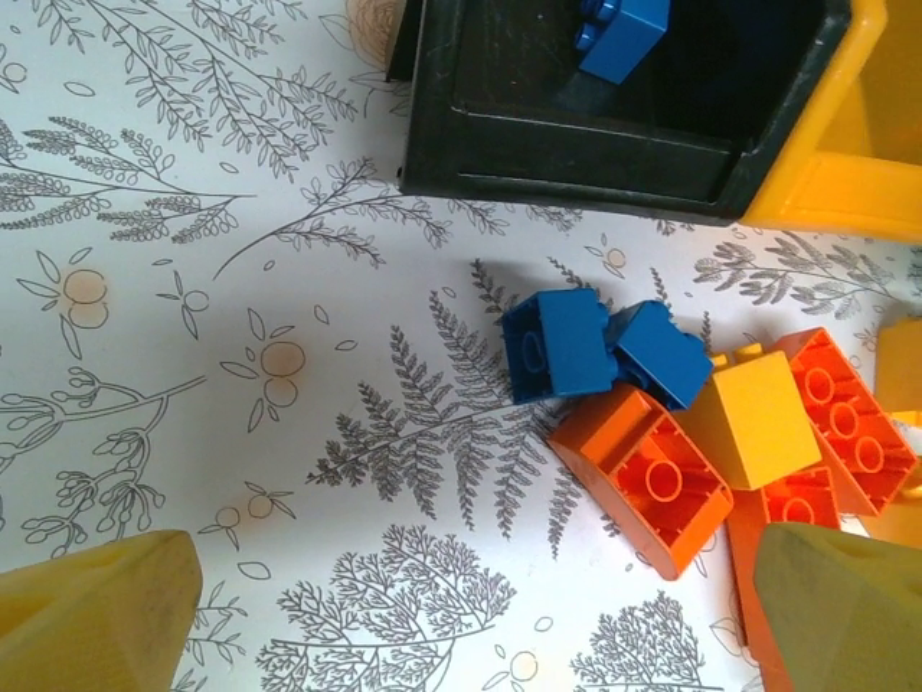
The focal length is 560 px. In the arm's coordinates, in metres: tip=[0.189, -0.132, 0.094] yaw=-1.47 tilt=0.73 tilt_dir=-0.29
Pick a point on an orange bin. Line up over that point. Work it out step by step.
Orange bin: at (846, 172)
Spot straight below the gripper: (387, 514)
Error right in the image ≈ 0.148 m
Error up in the image ≈ 0.113 m
Image right, in the arm's axes = (cos(yaw), sin(yaw)) = (cos(-1.47), sin(-1.47)) = (0.101, -0.995)
Image up, in the arm's axes = (-sin(yaw), cos(yaw)) = (0.995, 0.101)
Move = error right · image right + error up · image up = 0.148 · (0.101, -0.995) + 0.113 · (0.995, 0.101) = (0.127, -0.136) m
Goal = tip + move = (0.189, -0.132) + (0.127, -0.136) = (0.316, -0.268) m
Length of the move = √(0.127² + (-0.136)²) = 0.186 m
Lined up already (within 0.02 m)? 0.186 ≥ 0.02, so no
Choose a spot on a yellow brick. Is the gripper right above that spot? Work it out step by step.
Yellow brick: at (746, 421)
Spot straight below the gripper: (387, 514)
Error right in the image ≈ 0.108 m
Error up in the image ≈ 0.027 m
Image right, in the arm's axes = (cos(yaw), sin(yaw)) = (cos(-1.47), sin(-1.47)) = (0.101, -0.995)
Image up, in the arm's axes = (-sin(yaw), cos(yaw)) = (0.995, 0.101)
Move = error right · image right + error up · image up = 0.108 · (0.101, -0.995) + 0.027 · (0.995, 0.101) = (0.038, -0.105) m
Goal = tip + move = (0.189, -0.132) + (0.038, -0.105) = (0.227, -0.237) m
Length of the move = √(0.038² + (-0.105)²) = 0.112 m
Lined up (within 0.02 m)? 0.112 ≥ 0.02, so no
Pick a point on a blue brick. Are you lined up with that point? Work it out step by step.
Blue brick: at (623, 29)
Spot straight below the gripper: (387, 514)
Error right in the image ≈ 0.074 m
Error up in the image ≈ 0.165 m
Image right, in the arm's axes = (cos(yaw), sin(yaw)) = (cos(-1.47), sin(-1.47)) = (0.101, -0.995)
Image up, in the arm's axes = (-sin(yaw), cos(yaw)) = (0.995, 0.101)
Move = error right · image right + error up · image up = 0.074 · (0.101, -0.995) + 0.165 · (0.995, 0.101) = (0.172, -0.057) m
Goal = tip + move = (0.189, -0.132) + (0.172, -0.057) = (0.361, -0.189) m
Length of the move = √(0.172² + (-0.057)²) = 0.181 m
Lined up (within 0.02 m)? 0.181 ≥ 0.02, so no
